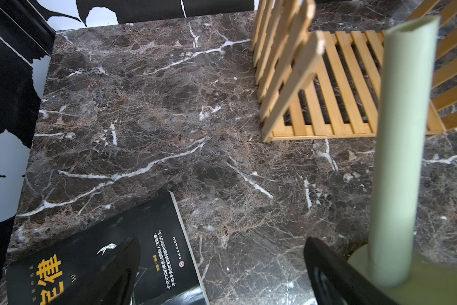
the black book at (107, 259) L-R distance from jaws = left: 5 centimetres
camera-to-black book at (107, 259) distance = 8 centimetres
